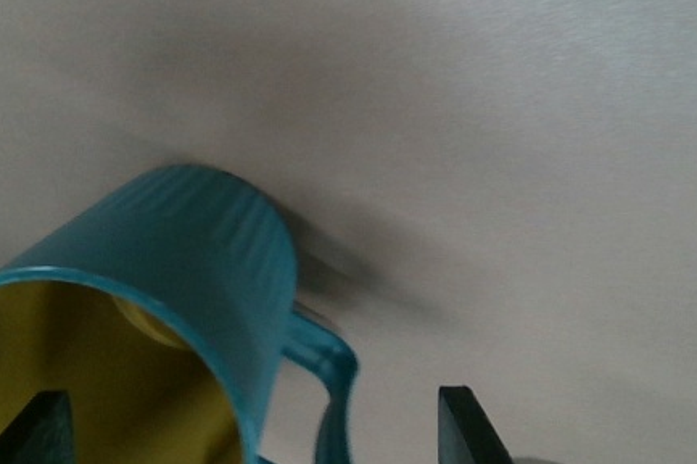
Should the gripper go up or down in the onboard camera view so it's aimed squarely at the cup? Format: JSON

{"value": "up"}

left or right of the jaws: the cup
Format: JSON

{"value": "left"}

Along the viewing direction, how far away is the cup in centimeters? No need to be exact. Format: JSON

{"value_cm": 13}

